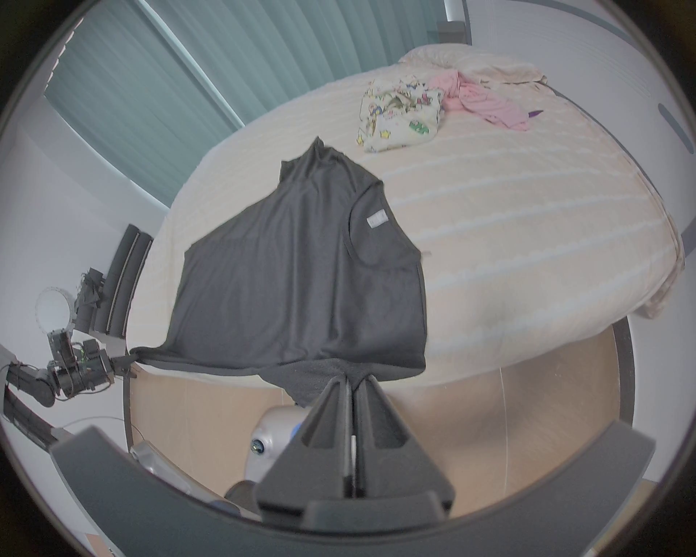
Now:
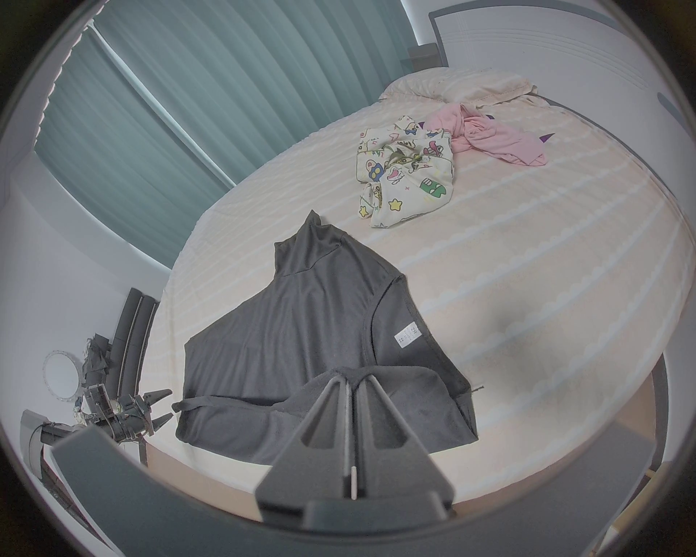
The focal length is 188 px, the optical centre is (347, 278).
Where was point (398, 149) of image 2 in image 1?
[396, 97]
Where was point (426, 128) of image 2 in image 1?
[426, 86]
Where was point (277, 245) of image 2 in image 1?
[284, 163]
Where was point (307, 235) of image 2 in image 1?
[311, 155]
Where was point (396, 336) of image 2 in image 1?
[368, 219]
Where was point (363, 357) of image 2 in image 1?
[340, 235]
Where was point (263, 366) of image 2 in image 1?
[257, 249]
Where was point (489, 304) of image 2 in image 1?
[446, 205]
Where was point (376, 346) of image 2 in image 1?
[352, 226]
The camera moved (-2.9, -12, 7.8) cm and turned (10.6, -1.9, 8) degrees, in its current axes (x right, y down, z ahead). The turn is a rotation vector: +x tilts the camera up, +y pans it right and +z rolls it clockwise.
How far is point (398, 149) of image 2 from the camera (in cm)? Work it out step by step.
Match in image 1: (396, 97)
Lens distortion: too large to triangulate
Estimated depth ≈ 32.9 cm
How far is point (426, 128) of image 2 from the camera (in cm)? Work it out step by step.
Match in image 1: (426, 86)
Lens distortion: too large to triangulate
Estimated depth ≈ 35.1 cm
